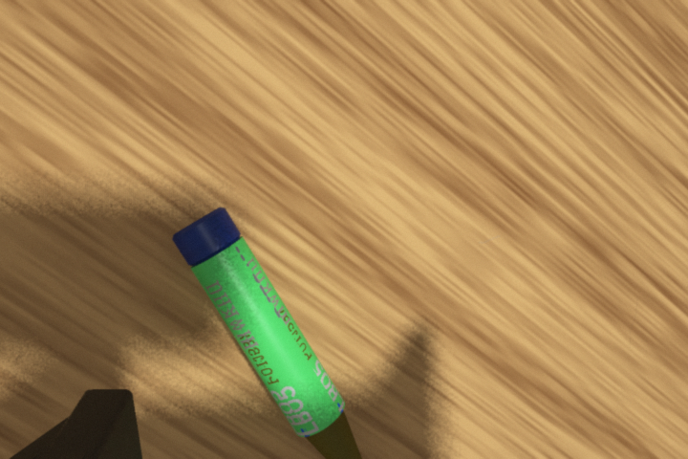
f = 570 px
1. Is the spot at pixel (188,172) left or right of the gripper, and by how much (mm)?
Something like 59mm left.
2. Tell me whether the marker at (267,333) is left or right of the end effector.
That's left.
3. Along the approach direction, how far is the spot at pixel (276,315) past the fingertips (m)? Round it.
Something like 0.08m.
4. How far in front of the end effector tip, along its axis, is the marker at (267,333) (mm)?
74mm more.
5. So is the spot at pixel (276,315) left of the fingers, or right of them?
Left for the spot at pixel (276,315).
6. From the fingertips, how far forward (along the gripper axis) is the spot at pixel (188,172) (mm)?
Estimated 100mm.
